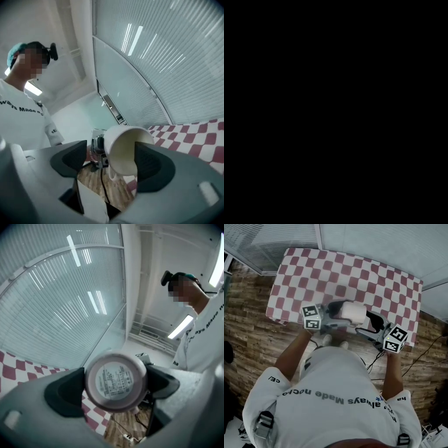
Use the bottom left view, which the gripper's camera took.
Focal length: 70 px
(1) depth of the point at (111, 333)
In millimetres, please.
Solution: 1476 millimetres, roughly.
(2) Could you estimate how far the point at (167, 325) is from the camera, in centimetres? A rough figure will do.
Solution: Around 237 centimetres.
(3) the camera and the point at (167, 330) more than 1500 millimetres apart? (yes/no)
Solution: yes
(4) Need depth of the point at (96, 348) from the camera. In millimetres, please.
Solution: The depth is 1123 millimetres.
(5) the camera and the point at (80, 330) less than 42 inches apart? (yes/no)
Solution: yes
